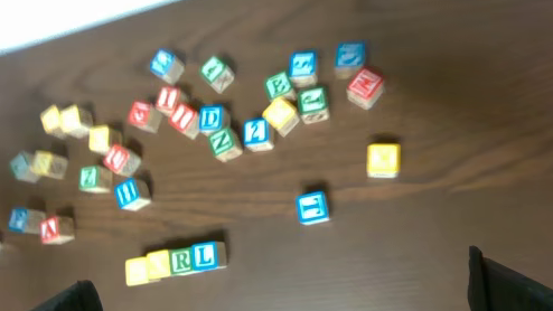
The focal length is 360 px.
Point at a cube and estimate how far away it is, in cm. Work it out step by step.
Position in the image: (216, 73)
Endpoints: (205, 62), (227, 85)
Size in the image = √((227 − 205)² + (85 − 62)²) = 32 px
Actual size ≈ 4.0 cm
Depth = focal length × actual size ÷ size in the image = 360 × 4.0 ÷ 32 = 45.0 cm
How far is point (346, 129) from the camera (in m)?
0.44
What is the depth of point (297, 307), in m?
0.41
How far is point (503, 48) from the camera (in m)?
0.41
